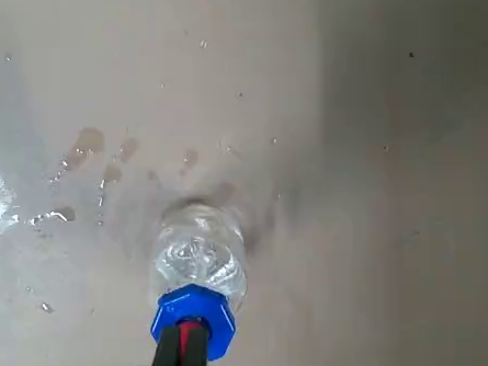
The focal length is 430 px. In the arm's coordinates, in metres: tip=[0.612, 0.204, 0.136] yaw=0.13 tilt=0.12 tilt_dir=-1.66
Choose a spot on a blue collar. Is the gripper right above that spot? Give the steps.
Blue collar: pixel (193, 312)
Spot straight below the gripper: (190, 318)
Gap right in the picture ≈ 0.001 m
Gap up in the picture ≈ 0.003 m
Picture right, in the arm's axes = (cos(yaw), sin(yaw)) = (cos(0.13), sin(0.13)) = (0.992, 0.130)
Picture up, in the arm's axes = (-sin(yaw), cos(yaw)) = (-0.130, 0.992)
Move = gap right · picture right + gap up · picture up = 0.001 · (0.992, 0.130) + 0.003 · (-0.130, 0.992) = (0.001, 0.003) m
Target = tip + move = (0.612, 0.204) + (0.001, 0.003) = (0.613, 0.207) m
Distance to move = √(0.001² + 0.003²) = 0.003 m
Lined up (within 0.02 m)? 0.003 < 0.02, so yes
